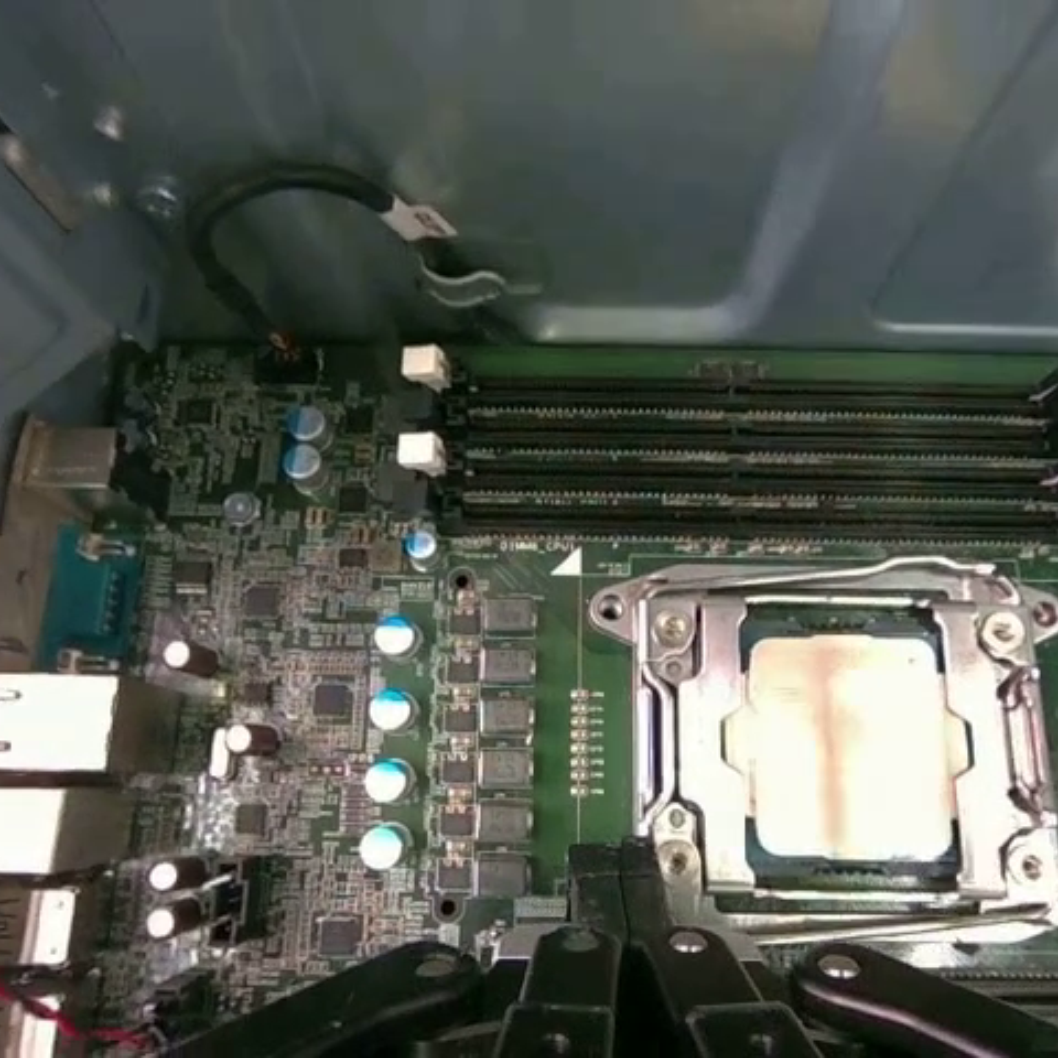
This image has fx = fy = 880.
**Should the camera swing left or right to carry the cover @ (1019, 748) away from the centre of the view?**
Left.

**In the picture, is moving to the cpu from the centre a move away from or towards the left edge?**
Away from.

